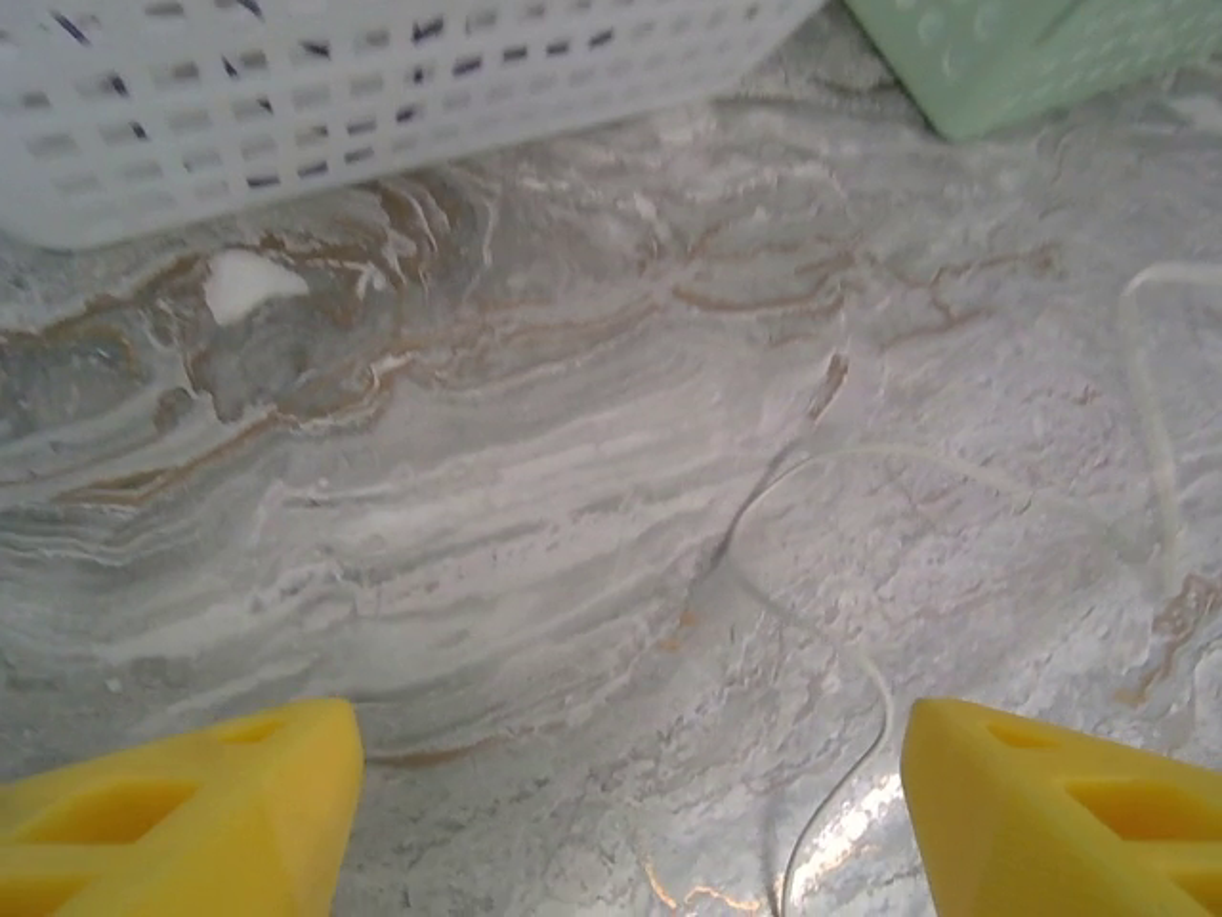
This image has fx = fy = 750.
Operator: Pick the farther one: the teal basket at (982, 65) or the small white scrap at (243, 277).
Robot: the teal basket
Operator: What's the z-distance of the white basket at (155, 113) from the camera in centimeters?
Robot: around 12.4 centimeters
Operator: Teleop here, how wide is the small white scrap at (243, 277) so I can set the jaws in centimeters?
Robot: around 1.8 centimeters
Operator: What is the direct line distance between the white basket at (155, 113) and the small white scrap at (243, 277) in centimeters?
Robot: around 5.1 centimeters
